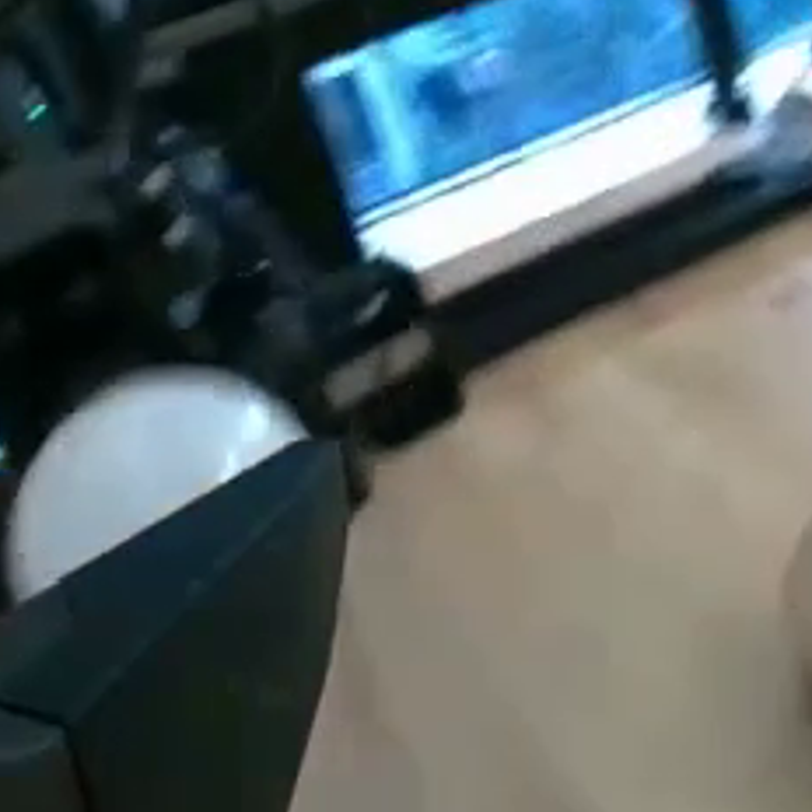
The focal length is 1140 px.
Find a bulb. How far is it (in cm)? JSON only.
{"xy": [148, 470], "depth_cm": 21.5}
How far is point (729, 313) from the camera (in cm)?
61.3
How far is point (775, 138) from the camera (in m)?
0.788
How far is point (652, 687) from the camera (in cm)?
38.6
